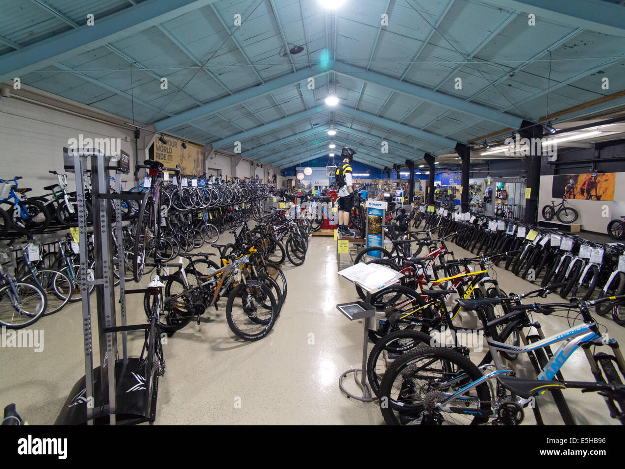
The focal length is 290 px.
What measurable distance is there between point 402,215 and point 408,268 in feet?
15.7

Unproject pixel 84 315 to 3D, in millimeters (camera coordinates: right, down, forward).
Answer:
(-1185, 420, 1522)

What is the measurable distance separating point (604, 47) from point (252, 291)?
5685 mm

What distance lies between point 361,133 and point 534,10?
39.0ft

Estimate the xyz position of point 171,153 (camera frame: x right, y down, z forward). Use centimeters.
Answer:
(-428, -245, 892)

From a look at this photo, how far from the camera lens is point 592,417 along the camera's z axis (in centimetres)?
198

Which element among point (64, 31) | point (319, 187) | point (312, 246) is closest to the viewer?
point (64, 31)

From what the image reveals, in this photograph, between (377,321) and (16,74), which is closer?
(377,321)

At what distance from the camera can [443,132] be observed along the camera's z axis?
1006cm

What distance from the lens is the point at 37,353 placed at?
2732 millimetres

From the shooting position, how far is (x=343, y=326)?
334cm

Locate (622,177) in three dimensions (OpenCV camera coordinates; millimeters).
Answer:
(9299, -1697, 8819)

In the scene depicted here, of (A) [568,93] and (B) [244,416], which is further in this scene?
(A) [568,93]

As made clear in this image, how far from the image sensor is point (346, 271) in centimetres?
230

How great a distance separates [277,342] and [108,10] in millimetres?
4673

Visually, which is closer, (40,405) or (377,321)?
(40,405)

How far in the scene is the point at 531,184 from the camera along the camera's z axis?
7091mm

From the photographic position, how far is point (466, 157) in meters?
10.7

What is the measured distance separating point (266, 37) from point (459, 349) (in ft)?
19.9

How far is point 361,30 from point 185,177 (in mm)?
5611

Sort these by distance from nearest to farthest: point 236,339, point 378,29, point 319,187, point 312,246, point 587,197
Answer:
point 236,339 < point 378,29 < point 312,246 < point 587,197 < point 319,187

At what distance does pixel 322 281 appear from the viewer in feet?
16.1

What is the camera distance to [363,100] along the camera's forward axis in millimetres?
9794
